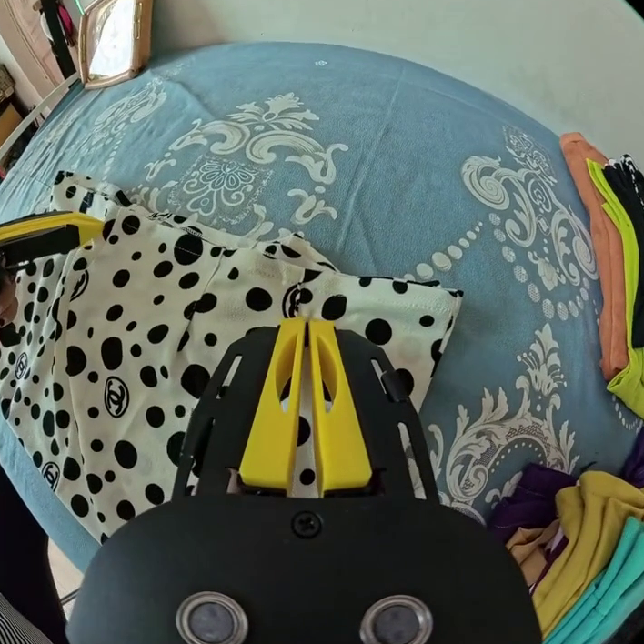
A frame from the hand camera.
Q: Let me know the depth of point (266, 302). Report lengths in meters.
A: 0.18 m from the camera.
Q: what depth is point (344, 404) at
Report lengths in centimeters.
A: It's 8 cm away.
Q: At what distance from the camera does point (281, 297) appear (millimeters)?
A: 177 mm, roughly.
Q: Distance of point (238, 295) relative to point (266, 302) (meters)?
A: That's roughly 0.02 m.
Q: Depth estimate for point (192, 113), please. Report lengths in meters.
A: Looks like 0.26 m.
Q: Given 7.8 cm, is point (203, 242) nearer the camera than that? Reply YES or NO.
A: NO.
